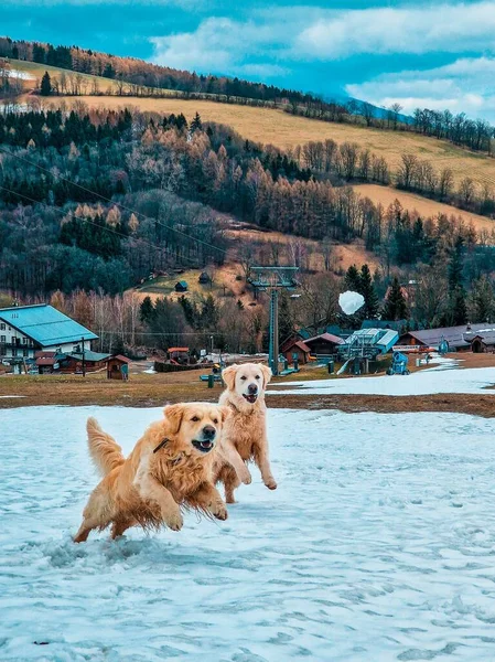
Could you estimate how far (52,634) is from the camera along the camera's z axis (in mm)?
4730

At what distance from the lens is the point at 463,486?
35.0ft

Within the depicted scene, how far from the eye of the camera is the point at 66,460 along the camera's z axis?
13.1 meters

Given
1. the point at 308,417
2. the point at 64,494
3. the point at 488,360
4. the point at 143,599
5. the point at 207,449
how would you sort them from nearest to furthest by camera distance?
the point at 143,599 < the point at 207,449 < the point at 64,494 < the point at 308,417 < the point at 488,360

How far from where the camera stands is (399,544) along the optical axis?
726cm

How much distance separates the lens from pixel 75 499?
9461 millimetres

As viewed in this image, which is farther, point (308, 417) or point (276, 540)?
point (308, 417)

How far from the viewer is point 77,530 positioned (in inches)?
293

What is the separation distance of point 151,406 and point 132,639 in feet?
73.8

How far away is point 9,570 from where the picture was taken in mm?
6180

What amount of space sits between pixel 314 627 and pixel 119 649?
1261mm

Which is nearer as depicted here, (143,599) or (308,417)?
(143,599)

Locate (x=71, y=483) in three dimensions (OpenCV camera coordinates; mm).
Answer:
(-2455, 2125, 10625)

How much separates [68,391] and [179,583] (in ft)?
107

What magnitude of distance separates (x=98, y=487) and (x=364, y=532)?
2723 millimetres

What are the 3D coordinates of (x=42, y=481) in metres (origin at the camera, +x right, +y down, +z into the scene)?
(-2.89, 2.12, 10.76)

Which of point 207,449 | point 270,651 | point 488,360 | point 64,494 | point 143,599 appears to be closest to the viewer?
point 270,651

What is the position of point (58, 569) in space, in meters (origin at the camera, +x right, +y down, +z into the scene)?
(-1.54, 1.95, 6.22)

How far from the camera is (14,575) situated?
605cm

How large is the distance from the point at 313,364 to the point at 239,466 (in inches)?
2739

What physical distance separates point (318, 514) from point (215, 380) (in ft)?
125

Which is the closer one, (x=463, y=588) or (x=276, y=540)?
(x=463, y=588)

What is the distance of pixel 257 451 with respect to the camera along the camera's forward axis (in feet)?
33.2
